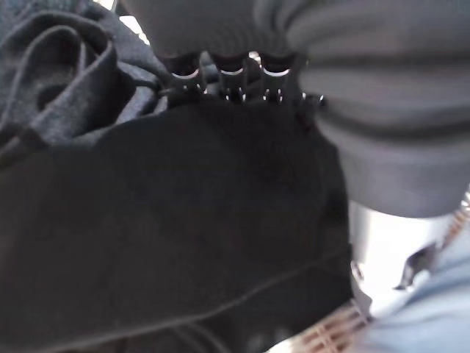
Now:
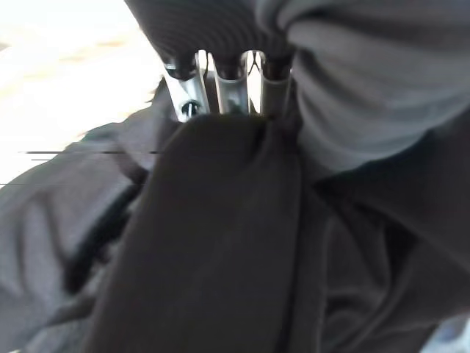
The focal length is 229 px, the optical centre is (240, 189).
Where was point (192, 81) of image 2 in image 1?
moved
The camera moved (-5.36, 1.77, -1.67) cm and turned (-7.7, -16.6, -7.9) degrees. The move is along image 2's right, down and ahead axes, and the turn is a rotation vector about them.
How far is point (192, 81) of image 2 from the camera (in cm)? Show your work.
Same point in image 1: it moved, so can't triangulate
Estimated depth ≈ 8.1 cm
